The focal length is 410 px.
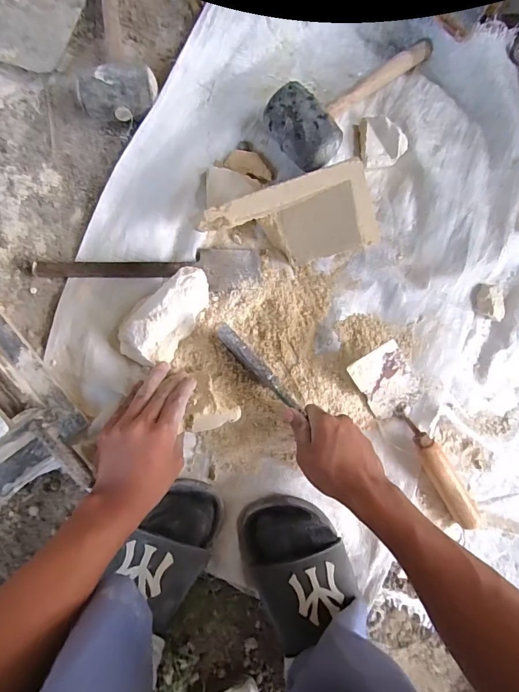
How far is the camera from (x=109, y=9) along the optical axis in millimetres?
542

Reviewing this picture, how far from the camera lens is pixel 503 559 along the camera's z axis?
53.4 cm

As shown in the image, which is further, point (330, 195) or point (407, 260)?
point (407, 260)

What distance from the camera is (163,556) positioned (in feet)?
1.464

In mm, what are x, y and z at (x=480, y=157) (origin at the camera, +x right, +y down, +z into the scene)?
(317, -270, 588)

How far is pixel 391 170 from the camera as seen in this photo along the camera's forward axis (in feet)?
1.912

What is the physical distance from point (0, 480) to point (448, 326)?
58.9 centimetres

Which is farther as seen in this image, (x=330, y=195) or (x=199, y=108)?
(x=199, y=108)

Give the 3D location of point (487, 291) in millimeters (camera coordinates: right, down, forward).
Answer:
(312, -75, 560)

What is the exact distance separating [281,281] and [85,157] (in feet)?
1.001

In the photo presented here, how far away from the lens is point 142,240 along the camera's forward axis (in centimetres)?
52.8

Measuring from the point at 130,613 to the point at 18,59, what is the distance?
651 mm

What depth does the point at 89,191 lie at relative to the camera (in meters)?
0.535

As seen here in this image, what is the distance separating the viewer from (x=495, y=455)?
547 millimetres

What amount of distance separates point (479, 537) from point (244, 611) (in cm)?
31.9

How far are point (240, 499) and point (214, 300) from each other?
25.3 centimetres

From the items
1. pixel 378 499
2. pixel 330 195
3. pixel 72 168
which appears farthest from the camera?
pixel 72 168

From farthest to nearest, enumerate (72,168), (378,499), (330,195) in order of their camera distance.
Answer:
(72,168) → (330,195) → (378,499)

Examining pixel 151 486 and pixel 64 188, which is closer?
pixel 151 486

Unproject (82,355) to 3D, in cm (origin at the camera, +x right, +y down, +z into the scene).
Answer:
(-21.8, 1.2, 50.3)

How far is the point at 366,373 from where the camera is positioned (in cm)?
51.4

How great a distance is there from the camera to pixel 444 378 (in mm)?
554

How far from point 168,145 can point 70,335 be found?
0.277 metres
